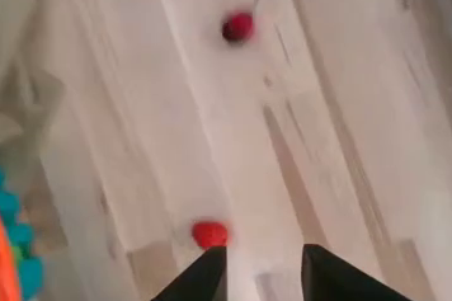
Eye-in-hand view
The width across the small red berry @ (238, 26) works out to 22 millimeters.
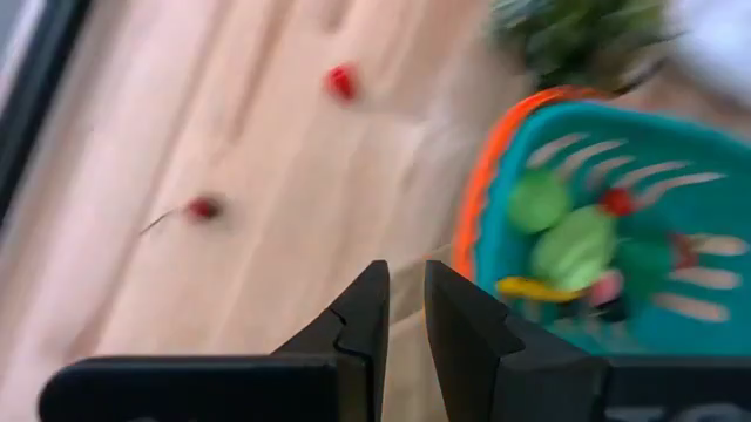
The width across the small red ball @ (616, 203) works out to 24 millimeters.
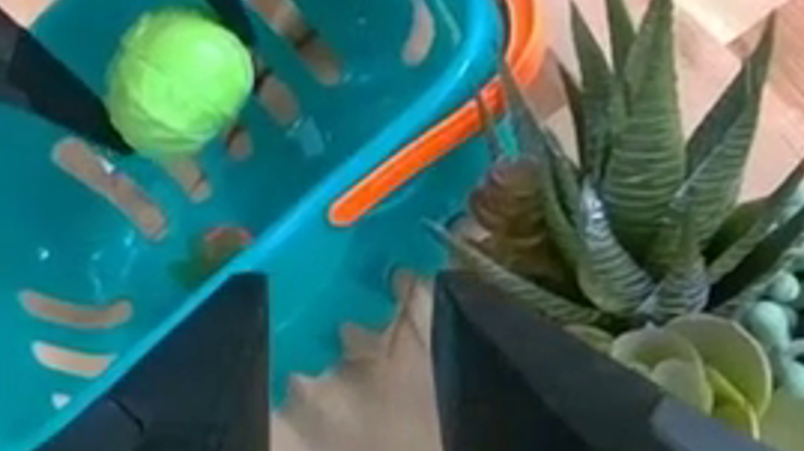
The width across the green ball @ (180, 73) works out to 40 millimeters.
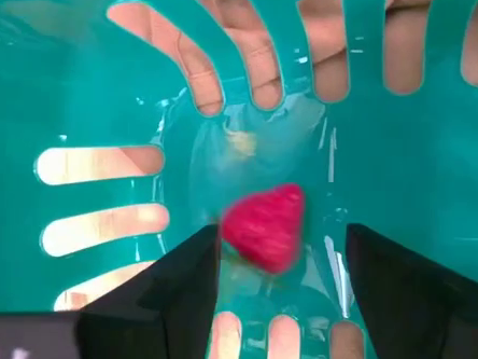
The width across the red strawberry @ (261, 228) works out to 32 millimeters.
